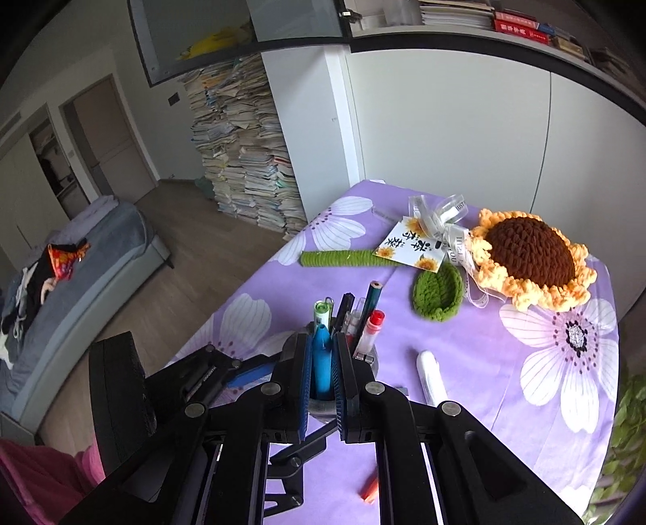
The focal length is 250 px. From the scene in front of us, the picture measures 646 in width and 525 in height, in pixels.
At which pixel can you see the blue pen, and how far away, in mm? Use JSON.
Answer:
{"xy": [321, 359], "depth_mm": 137}

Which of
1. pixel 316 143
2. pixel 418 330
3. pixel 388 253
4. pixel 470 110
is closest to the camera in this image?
pixel 418 330

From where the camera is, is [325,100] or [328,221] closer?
[328,221]

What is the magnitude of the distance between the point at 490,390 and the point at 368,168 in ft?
2.290

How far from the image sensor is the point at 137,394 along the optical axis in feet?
0.247

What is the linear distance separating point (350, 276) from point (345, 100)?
0.538 metres

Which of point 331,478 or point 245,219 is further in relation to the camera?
point 245,219

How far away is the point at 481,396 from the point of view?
0.197 metres

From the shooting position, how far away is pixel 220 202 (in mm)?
1597

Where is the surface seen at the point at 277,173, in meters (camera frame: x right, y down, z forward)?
(-0.197, -0.462, 1.047)

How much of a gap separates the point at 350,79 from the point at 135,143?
3594 mm

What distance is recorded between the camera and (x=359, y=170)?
0.739 meters

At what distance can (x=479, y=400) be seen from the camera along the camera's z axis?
7.65 inches

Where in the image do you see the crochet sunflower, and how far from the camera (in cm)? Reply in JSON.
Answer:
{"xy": [533, 258], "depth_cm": 20.8}

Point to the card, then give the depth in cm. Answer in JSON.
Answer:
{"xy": [407, 246], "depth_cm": 31.9}

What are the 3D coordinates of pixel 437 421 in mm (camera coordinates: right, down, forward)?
(36, 45, 62)

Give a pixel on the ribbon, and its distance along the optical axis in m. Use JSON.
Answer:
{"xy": [452, 226], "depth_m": 0.265}

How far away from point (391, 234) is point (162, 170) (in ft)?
11.803

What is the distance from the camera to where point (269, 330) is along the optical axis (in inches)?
12.10

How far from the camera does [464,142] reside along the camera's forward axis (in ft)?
1.563

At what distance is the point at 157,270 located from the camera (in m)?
1.382
